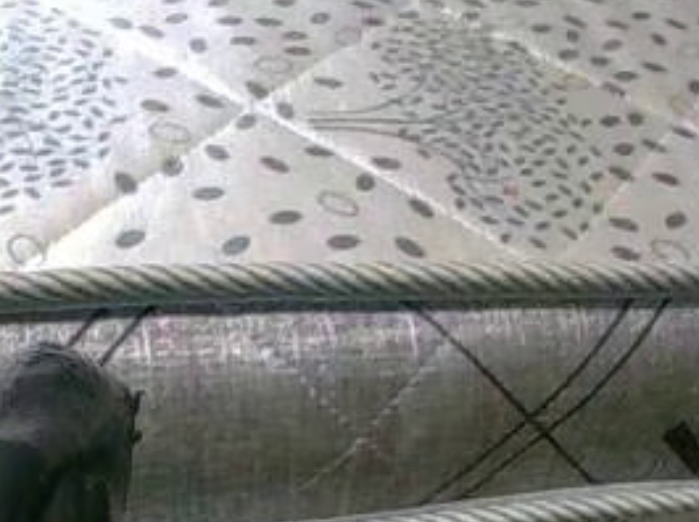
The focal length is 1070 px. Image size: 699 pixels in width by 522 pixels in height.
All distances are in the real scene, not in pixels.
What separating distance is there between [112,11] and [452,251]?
14.1cm

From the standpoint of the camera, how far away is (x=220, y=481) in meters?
0.269

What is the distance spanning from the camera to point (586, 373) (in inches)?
11.45

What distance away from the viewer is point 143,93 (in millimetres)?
319

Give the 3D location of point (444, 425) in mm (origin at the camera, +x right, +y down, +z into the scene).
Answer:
(26, 44, 282)

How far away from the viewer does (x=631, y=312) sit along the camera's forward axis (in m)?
0.293

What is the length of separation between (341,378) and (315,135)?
83mm

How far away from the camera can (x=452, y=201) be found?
30.7 cm

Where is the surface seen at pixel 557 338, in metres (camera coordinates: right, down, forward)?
(0.056, 0.021, 0.287)

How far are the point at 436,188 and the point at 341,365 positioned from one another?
67 millimetres

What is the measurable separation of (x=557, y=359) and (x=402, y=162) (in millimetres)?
74

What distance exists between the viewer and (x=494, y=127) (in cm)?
33.7

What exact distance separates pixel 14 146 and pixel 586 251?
0.160 metres

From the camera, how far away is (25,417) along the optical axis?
7.7cm

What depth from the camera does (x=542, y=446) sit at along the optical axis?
294 mm

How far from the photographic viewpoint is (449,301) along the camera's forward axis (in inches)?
11.01

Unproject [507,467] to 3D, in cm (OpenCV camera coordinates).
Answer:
(4.5, 5.8, 29.4)

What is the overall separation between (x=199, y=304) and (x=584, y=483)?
0.126 metres
